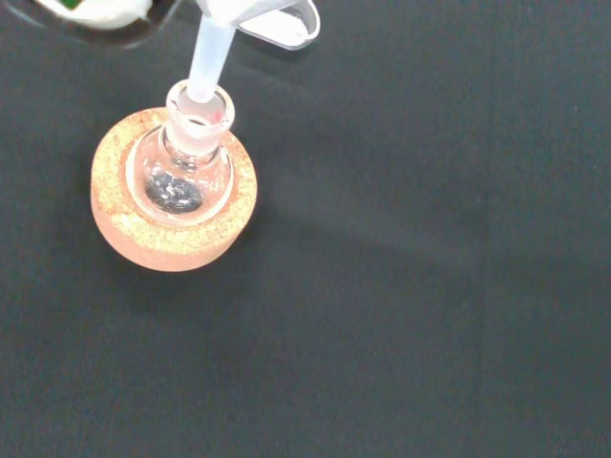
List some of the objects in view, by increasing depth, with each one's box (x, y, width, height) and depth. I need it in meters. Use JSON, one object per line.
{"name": "clear glass flask", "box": [126, 80, 109, 146], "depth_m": 0.264}
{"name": "cork ring stand", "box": [91, 108, 166, 164], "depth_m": 0.271}

